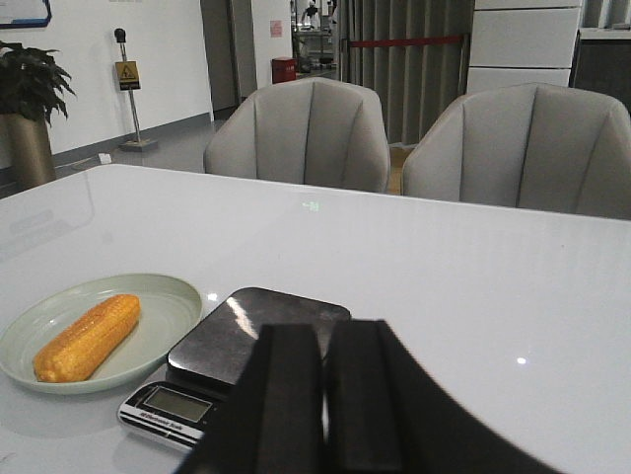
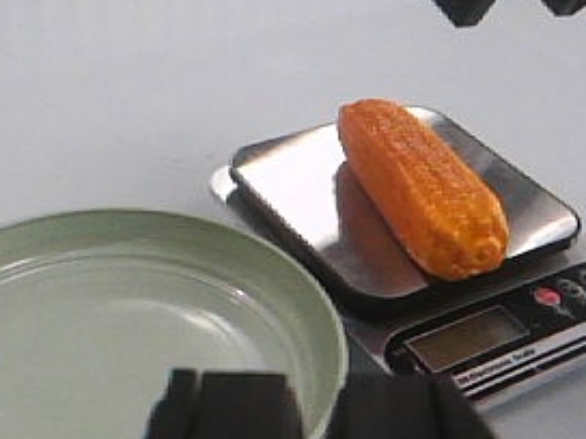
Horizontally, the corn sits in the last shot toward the right.
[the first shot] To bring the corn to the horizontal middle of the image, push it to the right.
